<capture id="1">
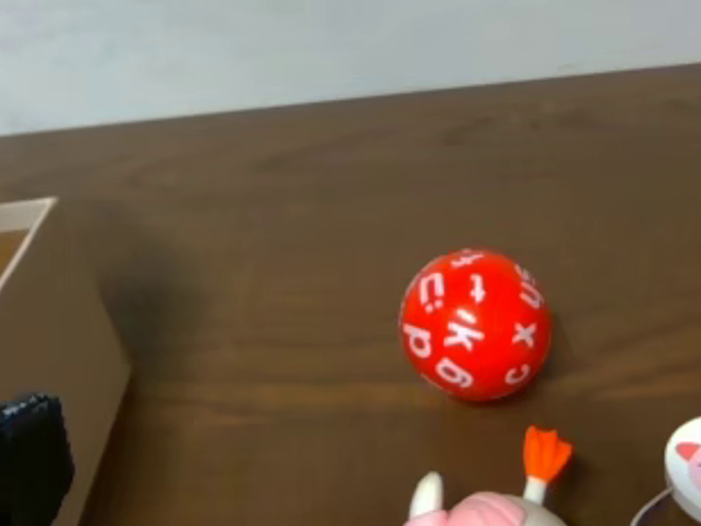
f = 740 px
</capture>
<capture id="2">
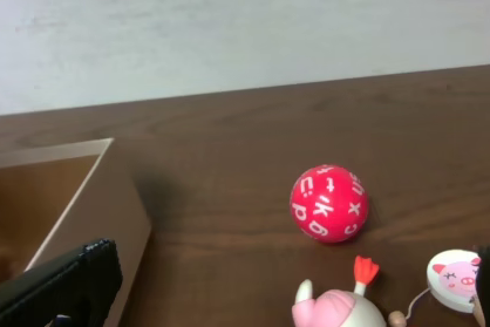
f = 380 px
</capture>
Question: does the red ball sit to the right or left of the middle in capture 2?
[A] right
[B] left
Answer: [A]

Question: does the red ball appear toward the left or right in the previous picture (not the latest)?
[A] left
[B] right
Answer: [B]

